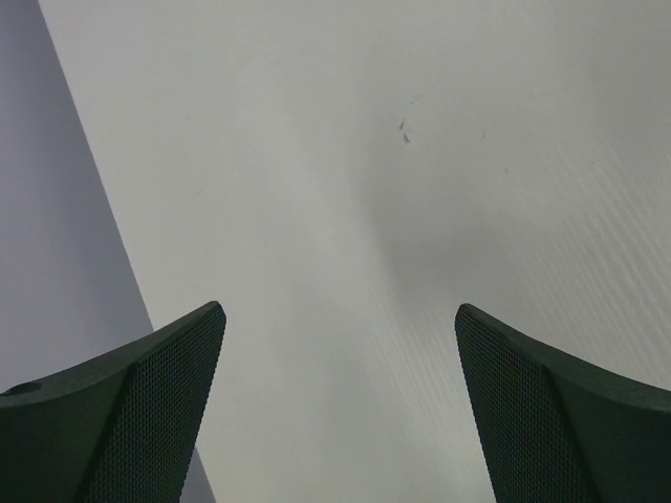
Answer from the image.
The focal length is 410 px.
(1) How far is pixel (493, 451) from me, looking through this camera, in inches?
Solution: 4.4in from the camera.
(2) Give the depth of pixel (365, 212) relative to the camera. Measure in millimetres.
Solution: It's 260mm away.
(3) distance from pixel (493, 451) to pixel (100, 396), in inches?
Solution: Close to 3.9in.
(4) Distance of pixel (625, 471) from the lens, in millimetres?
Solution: Pixel (625, 471) sits about 62mm away.
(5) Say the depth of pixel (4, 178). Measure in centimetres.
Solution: It's roughly 37.1cm from the lens.
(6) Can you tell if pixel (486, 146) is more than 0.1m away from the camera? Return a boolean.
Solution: true
